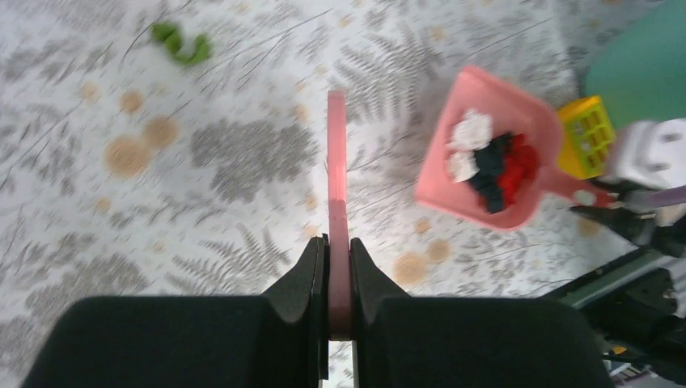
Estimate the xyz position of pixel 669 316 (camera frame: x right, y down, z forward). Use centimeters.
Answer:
(38.9, 14.2, 41.3)

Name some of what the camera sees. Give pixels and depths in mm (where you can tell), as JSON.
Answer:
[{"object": "flat pink sweeper paddle", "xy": [337, 170]}, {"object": "green scrap", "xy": [175, 43], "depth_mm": 334}, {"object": "pink dustpan", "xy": [505, 97], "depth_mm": 366}]

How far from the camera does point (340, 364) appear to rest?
0.40m

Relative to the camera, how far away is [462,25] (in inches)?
15.96

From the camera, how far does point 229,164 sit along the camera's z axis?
36.3cm

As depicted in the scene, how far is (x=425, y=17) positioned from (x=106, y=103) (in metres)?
0.35

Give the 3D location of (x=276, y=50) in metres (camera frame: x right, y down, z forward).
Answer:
(-0.072, -0.155, 0.364)

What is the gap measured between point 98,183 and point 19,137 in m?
0.08

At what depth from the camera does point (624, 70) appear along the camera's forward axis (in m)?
0.39

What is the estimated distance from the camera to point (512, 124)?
376 mm

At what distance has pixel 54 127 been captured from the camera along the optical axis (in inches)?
12.87

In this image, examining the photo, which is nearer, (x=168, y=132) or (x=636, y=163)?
(x=636, y=163)

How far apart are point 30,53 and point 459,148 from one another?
41.9 centimetres

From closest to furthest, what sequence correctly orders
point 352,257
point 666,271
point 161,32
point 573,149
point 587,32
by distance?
1. point 352,257
2. point 161,32
3. point 573,149
4. point 587,32
5. point 666,271

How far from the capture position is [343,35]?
14.86 inches

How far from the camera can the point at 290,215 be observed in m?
0.38

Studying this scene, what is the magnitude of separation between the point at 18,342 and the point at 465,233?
48.2 centimetres

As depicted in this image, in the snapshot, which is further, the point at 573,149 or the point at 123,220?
the point at 573,149
